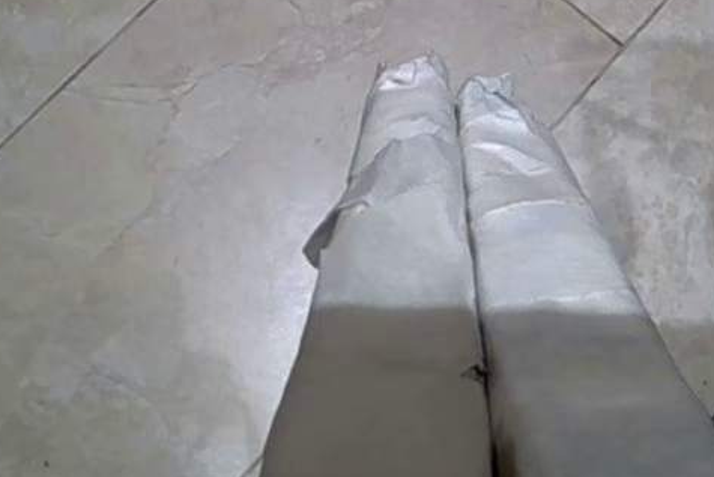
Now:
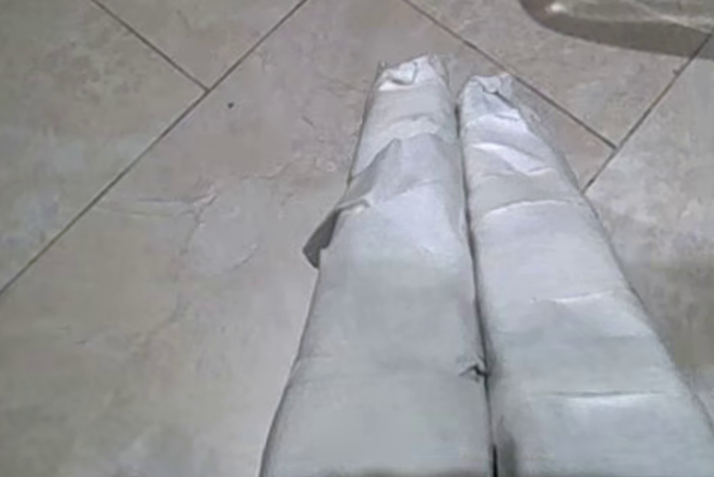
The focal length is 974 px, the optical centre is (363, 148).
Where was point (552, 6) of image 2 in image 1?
out of view
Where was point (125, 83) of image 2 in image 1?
out of view
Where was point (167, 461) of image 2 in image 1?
[141, 360]
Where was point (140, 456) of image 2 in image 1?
[113, 355]
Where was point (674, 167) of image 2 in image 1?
[682, 69]
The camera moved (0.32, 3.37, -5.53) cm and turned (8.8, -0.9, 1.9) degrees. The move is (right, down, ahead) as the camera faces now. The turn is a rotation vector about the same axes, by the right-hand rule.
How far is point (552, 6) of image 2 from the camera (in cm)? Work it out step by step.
In image 1: out of view, so can't triangulate
Depth ≈ 98.6 cm
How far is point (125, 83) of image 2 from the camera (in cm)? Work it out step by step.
In image 1: out of view, so can't triangulate
Depth ≈ 94.3 cm
